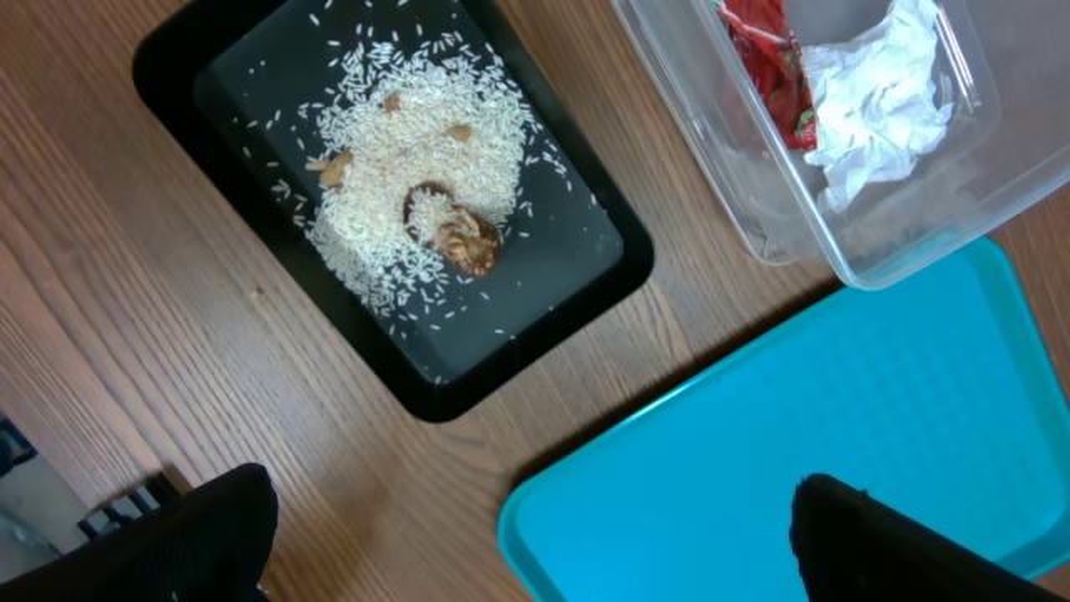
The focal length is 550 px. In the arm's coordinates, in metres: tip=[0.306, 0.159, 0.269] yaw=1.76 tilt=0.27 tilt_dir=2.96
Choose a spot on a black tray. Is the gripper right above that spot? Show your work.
Black tray: pixel (231, 64)
Going straight down, the gripper lands at: (495, 270)
Gap right in the picture ≈ -0.157 m
Gap up in the picture ≈ 0.125 m
Picture right, in the arm's axes = (cos(yaw), sin(yaw)) = (cos(1.76), sin(1.76)) = (-0.188, 0.982)
Picture up, in the arm's axes = (-sin(yaw), cos(yaw)) = (-0.982, -0.188)
Move = gap right × picture right + gap up × picture up = -0.157 × (-0.188, 0.982) + 0.125 × (-0.982, -0.188) = (-0.093, -0.178) m
Goal = tip + move = (0.306, 0.159) + (-0.093, -0.178) = (0.213, -0.019) m
Distance to move = √((-0.093)² + (-0.178)²) = 0.201 m
Lined up (within 0.02 m)? 0.201 ≥ 0.02, so no
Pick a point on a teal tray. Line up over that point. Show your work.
Teal tray: pixel (893, 393)
Going straight down, the gripper lands at: (495, 270)
Gap right in the picture ≈ 0.298 m
Gap up in the picture ≈ -0.095 m
Picture right, in the arm's axes = (cos(yaw), sin(yaw)) = (cos(1.76), sin(1.76)) = (-0.188, 0.982)
Picture up, in the arm's axes = (-sin(yaw), cos(yaw)) = (-0.982, -0.188)
Move = gap right × picture right + gap up × picture up = 0.298 × (-0.188, 0.982) + (-0.095) × (-0.982, -0.188) = (0.037, 0.310) m
Goal = tip + move = (0.306, 0.159) + (0.037, 0.310) = (0.343, 0.469) m
Distance to move = √(0.037² + 0.310²) = 0.312 m
Already lined up (within 0.02 m)? 0.312 ≥ 0.02, so no
